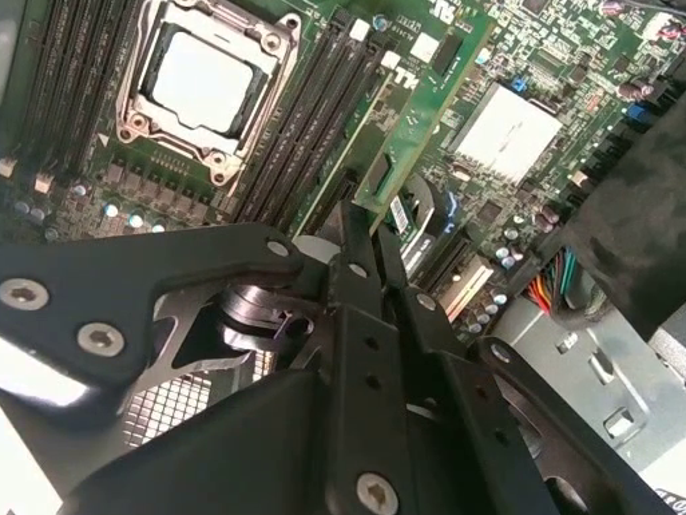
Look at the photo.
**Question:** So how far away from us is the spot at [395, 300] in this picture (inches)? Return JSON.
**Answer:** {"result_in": 5.2}

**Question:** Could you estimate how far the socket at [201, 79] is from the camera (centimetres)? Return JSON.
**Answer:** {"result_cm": 27.0}

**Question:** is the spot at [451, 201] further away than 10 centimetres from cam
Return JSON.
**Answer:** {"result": true}

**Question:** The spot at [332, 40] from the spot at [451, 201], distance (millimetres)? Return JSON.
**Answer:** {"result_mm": 110}

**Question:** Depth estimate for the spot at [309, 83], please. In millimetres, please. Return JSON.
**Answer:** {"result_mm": 278}

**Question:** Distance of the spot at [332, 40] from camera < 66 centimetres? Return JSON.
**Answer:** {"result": true}

